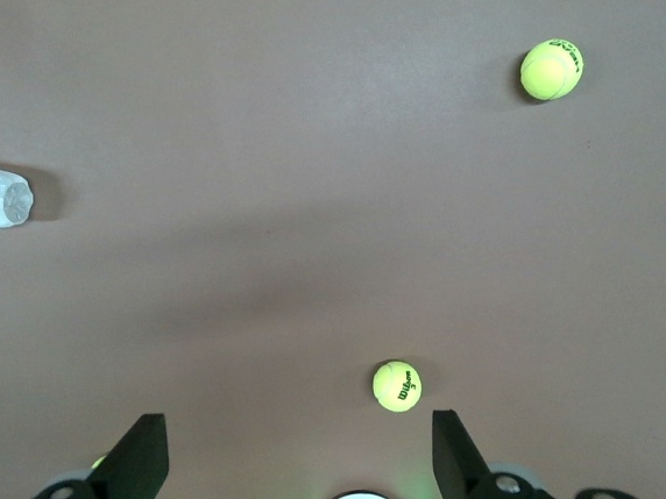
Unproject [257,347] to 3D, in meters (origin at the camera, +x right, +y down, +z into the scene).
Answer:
(-0.112, 0.146, 0.672)

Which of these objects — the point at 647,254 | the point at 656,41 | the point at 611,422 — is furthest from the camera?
the point at 611,422

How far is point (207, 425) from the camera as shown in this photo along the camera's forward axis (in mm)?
705

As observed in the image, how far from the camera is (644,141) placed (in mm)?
591

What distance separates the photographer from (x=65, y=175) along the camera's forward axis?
24.24 inches

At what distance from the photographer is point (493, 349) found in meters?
0.666

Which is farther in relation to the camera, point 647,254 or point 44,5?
point 647,254

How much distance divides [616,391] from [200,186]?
0.685 meters

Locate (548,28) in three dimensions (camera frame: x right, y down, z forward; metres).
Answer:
(0.269, -0.276, 0.561)

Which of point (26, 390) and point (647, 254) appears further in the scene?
point (26, 390)

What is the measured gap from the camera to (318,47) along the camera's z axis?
0.570m

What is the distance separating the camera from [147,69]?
581 millimetres

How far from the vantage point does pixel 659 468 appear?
0.708 m

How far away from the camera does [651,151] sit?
594 millimetres

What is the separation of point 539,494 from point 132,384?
2.320ft

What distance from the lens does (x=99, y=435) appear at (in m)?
0.714

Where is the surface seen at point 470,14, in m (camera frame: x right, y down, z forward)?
(0.171, -0.292, 0.558)

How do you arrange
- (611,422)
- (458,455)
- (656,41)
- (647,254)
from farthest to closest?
(611,422), (647,254), (656,41), (458,455)

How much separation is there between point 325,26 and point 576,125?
0.349m

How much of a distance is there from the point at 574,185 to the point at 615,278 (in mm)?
151

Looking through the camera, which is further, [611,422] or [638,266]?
[611,422]

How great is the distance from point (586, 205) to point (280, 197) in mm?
418

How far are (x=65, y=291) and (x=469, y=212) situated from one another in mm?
593
